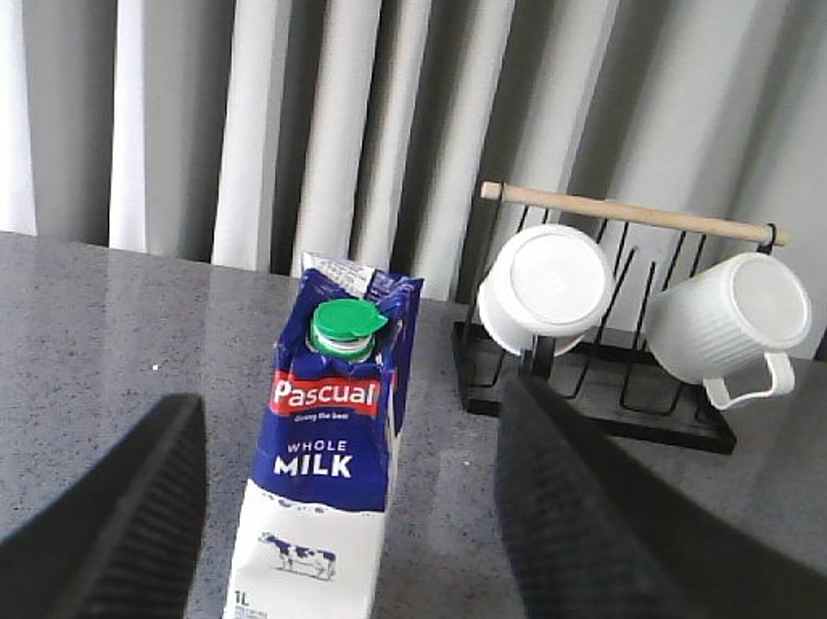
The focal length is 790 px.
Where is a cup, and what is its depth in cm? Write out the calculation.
Position in the image: (737, 314)
Opposite edges: (668, 370), (808, 301)
Span in the image = sqrt((808 - 668)^2 + (370 - 301)^2) = 156 px
Physical span: about 11.6 cm
Depth = focal length * physical span / span in the image = 790 * 11.6 / 156 = 58.7 cm
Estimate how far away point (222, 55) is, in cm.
77.1
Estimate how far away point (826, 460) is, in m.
0.674
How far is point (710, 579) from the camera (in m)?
0.069
